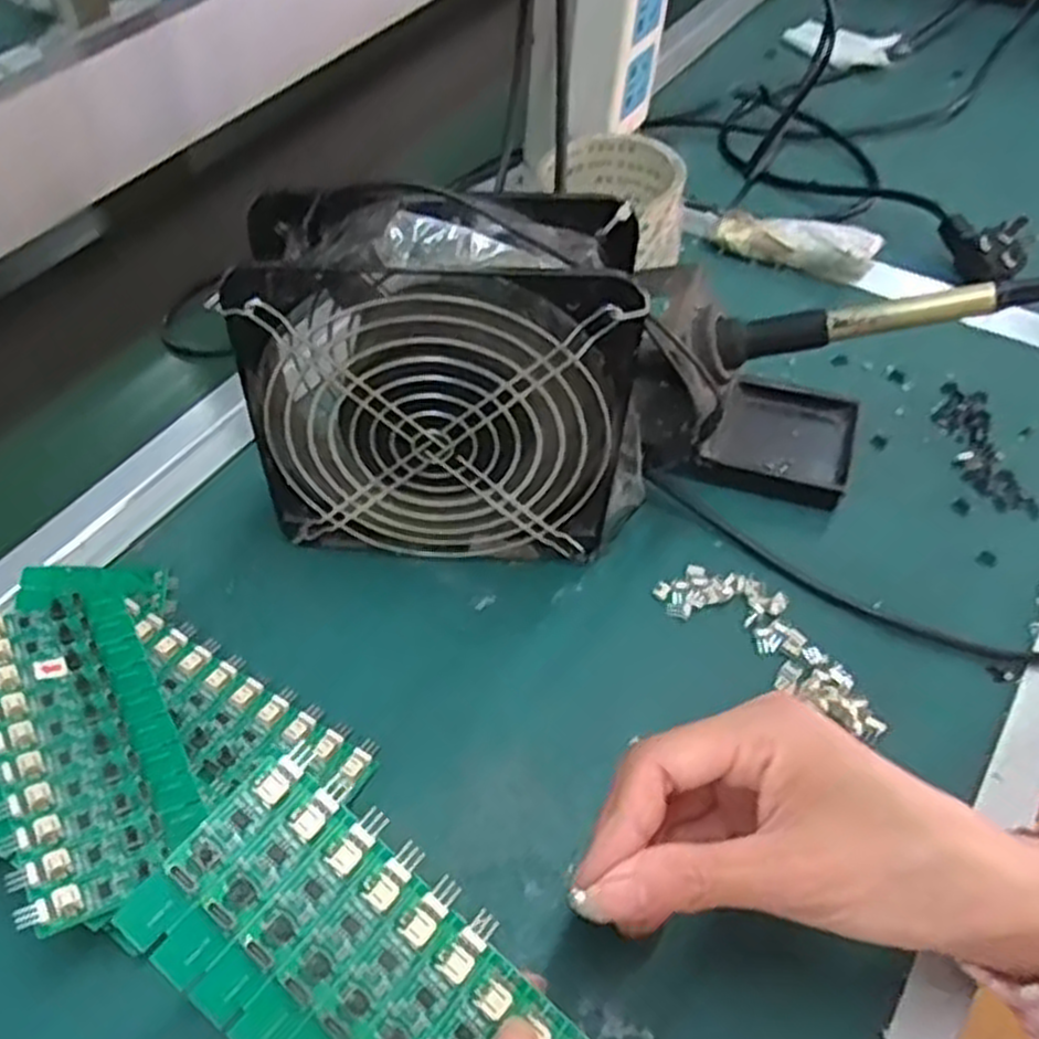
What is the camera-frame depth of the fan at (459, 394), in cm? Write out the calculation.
Opposite edges: (216, 310), (648, 310)
Physical span across the view ≈ 17.9 cm
Apparent span = 648 - 216 = 432 px
Focal length ≈ 870 px
Depth = focal length · physical span / apparent span = 870 · 17.9 / 432 = 36.0 cm
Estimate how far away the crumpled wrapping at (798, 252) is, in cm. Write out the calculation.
Opposite edges: (717, 223), (873, 262)
Physical span across the view ≈ 9.7 cm
Apparent span = √((873 - 717)² + (262 - 223)²) = 161 px
Depth = focal length · physical span / apparent span = 870 · 9.7 / 161 = 52.4 cm
